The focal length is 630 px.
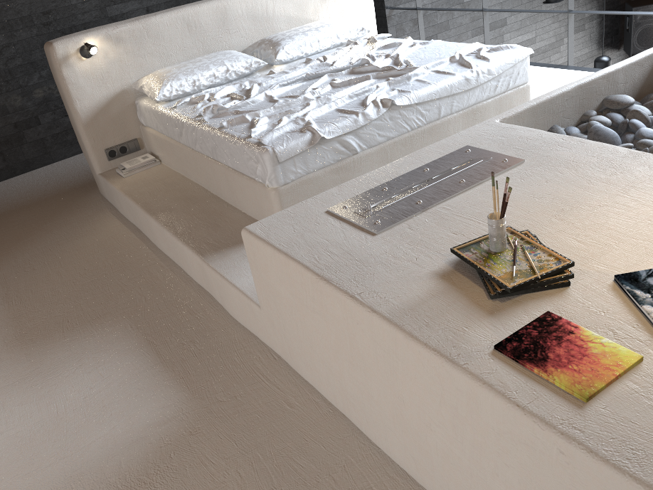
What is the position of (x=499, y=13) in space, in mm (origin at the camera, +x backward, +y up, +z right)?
(-7886, 2876, 2147)

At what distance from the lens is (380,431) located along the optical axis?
197 cm

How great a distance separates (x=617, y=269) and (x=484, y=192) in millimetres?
634

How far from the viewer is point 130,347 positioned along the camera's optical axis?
2812 millimetres

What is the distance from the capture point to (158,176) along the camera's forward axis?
4.15m

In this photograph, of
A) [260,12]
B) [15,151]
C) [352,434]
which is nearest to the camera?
[352,434]

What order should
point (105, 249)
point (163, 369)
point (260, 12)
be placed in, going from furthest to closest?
1. point (260, 12)
2. point (105, 249)
3. point (163, 369)

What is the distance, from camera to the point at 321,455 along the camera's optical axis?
2.06 metres

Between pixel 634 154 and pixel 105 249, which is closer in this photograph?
pixel 634 154

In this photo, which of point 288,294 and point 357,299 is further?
point 288,294

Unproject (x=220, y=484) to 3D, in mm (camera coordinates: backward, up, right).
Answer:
(-2025, -774, -343)

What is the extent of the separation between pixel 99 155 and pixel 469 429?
365cm

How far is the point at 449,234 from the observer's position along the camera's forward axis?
201cm

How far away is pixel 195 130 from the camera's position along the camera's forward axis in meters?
3.57

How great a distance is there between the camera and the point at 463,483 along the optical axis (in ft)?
5.38

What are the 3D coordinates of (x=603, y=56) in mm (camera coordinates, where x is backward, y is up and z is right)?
(-6068, 1794, 2636)

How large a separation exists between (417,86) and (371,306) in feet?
6.41

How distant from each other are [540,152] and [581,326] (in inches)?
44.0

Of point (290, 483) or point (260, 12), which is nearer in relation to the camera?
point (290, 483)

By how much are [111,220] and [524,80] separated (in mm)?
2748

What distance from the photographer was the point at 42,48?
5294mm

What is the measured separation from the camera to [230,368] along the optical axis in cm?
255

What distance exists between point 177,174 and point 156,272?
937 millimetres
